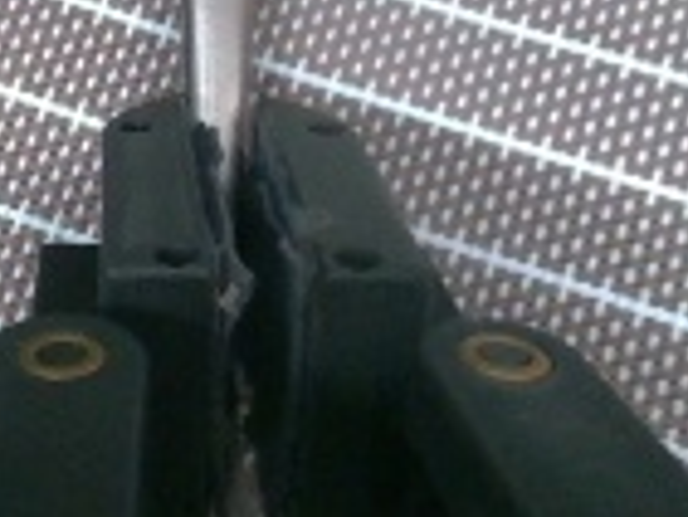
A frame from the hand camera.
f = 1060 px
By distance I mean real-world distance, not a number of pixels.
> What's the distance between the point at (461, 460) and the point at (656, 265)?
roughly 0.060 meters
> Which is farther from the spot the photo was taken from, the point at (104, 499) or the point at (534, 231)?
the point at (534, 231)
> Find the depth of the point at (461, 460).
roughly 0.067 meters
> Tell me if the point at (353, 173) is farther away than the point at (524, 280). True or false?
false
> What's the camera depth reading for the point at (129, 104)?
roughly 0.114 meters
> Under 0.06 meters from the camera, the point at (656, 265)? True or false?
false
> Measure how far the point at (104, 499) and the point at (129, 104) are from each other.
roughly 0.066 meters
